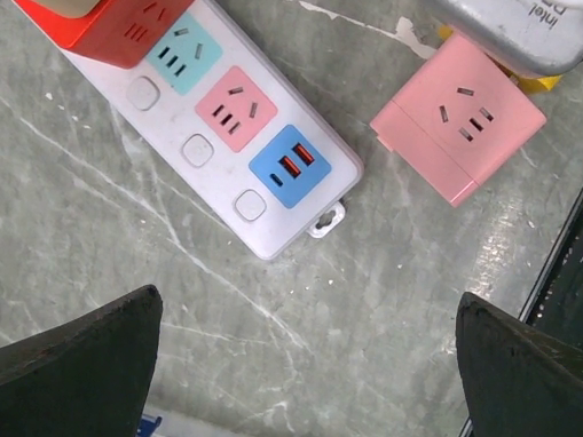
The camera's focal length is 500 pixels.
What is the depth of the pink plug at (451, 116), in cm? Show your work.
Real span ≈ 5.8 cm
Opposite edges: (413, 77), (500, 165)
Apparent span = √((500 - 413)² + (165 - 77)²) = 124 px
Depth = focal length × real span / apparent span = 500 × 5.8 / 124 = 23.4 cm
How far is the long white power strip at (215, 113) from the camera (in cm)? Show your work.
Real span ≈ 7.8 cm
Opposite edges: (166, 160), (269, 62)
Apparent span = √((269 - 166)² + (160 - 62)²) = 142 px
Depth = focal length × real span / apparent span = 500 × 7.8 / 142 = 27.5 cm
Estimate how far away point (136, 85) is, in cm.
26.6
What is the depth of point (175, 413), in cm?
34.6
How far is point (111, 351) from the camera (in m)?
0.114
